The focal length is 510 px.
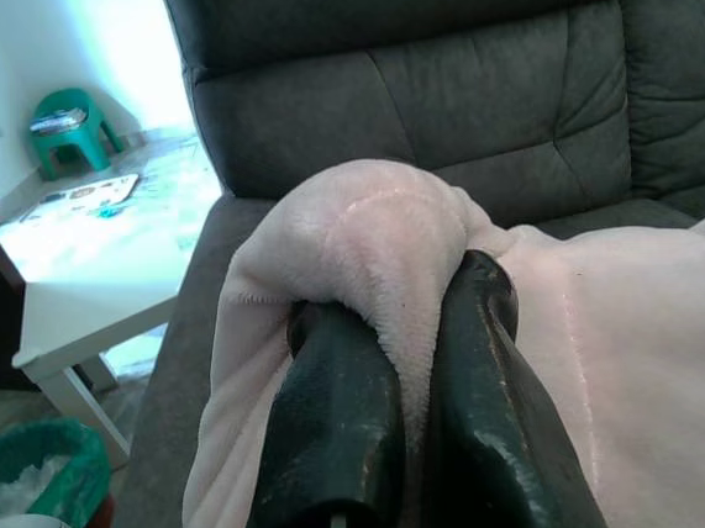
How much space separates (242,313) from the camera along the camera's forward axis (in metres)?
0.109

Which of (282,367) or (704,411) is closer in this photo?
(704,411)

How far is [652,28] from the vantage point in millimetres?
787

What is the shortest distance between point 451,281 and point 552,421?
26mm

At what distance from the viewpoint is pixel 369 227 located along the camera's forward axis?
70 millimetres

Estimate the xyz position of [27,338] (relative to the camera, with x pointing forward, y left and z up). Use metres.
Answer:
(0.939, 0.607, -0.139)

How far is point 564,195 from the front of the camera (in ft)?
2.618

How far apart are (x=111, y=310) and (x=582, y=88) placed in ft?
3.057

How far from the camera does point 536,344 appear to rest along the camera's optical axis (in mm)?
101

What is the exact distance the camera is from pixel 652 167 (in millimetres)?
833

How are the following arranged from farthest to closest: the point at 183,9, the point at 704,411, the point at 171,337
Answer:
the point at 183,9 → the point at 171,337 → the point at 704,411

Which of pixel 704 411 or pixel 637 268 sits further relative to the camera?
pixel 637 268

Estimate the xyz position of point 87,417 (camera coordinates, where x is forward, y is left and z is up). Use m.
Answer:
(0.994, 0.524, -0.303)

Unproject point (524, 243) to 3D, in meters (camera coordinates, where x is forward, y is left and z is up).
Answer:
(0.124, -0.043, 0.005)

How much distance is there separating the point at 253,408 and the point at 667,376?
0.088m

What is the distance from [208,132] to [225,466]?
0.713 meters

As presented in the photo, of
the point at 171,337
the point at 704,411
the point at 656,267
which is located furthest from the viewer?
the point at 171,337

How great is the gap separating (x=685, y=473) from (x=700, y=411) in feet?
0.040

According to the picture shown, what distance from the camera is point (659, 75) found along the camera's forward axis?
2.617 ft

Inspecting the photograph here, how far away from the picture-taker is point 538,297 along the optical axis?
0.353 ft

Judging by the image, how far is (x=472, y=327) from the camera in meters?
0.064

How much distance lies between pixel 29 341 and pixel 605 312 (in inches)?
41.95

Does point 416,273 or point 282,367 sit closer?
point 416,273
